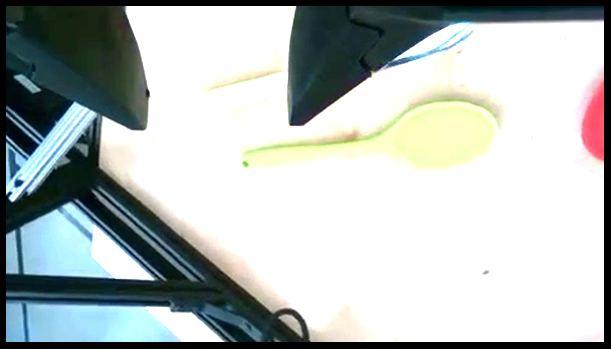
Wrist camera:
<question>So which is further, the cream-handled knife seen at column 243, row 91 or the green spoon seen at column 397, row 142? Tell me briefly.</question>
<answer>The cream-handled knife.</answer>
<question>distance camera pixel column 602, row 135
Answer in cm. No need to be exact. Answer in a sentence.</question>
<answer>That's 23 cm.</answer>
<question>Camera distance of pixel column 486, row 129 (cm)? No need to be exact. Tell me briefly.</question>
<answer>Roughly 25 cm from the viewpoint.</answer>
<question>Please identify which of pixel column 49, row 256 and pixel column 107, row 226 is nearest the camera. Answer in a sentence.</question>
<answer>I'd say pixel column 107, row 226.</answer>
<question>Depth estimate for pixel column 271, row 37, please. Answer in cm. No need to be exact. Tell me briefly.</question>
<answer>Around 31 cm.</answer>
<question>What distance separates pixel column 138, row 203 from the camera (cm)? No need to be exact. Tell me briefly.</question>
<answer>Somewhere near 47 cm.</answer>
